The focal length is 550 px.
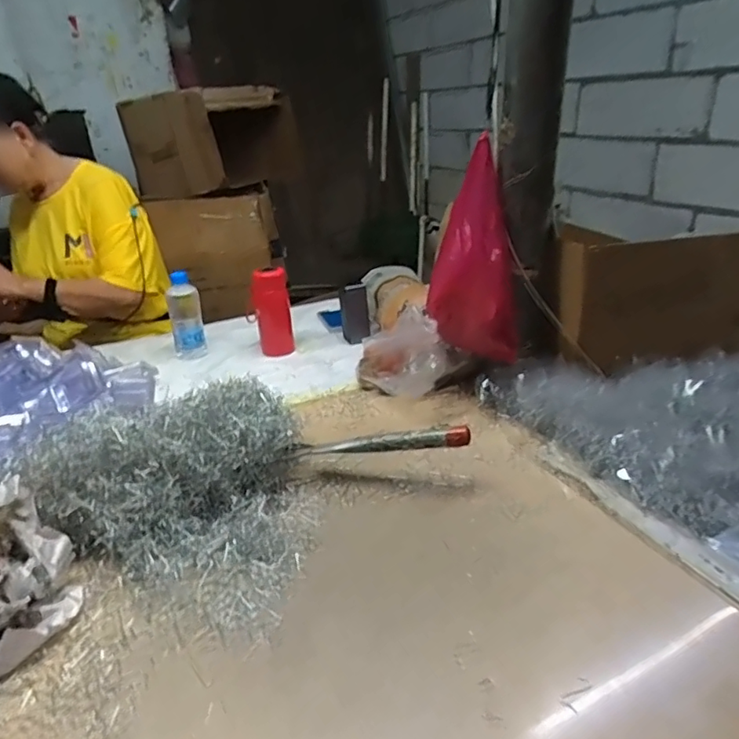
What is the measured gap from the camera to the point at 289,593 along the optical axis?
57.5 centimetres

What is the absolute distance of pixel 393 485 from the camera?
0.731 meters

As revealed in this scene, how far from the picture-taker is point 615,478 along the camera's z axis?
0.706 m

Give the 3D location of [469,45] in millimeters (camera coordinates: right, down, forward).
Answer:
(404, -1309, 2218)

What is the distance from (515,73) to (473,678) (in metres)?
0.729

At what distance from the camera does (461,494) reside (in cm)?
71.1

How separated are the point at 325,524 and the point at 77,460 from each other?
290 mm

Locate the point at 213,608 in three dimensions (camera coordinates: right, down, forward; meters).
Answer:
(-0.159, 0.243, 0.560)

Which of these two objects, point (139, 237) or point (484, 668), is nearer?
point (484, 668)

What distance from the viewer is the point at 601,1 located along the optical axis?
6.128ft

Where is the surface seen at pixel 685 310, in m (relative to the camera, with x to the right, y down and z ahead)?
(0.633, -0.119, 1.102)

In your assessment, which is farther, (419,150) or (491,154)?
(419,150)

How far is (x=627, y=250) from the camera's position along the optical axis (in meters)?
1.033

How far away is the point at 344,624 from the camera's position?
54.6cm

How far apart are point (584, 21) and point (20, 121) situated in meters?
1.932

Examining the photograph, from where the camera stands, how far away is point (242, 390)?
71.3 cm

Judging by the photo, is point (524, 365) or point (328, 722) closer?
point (328, 722)

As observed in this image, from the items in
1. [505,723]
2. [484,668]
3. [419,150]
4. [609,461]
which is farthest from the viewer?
[419,150]

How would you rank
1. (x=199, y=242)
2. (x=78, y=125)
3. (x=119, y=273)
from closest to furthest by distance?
(x=119, y=273) → (x=199, y=242) → (x=78, y=125)

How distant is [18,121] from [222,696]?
1.258 meters

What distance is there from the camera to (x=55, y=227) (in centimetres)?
127.7

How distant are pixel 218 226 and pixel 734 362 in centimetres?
157.1

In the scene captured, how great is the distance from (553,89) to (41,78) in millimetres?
2425
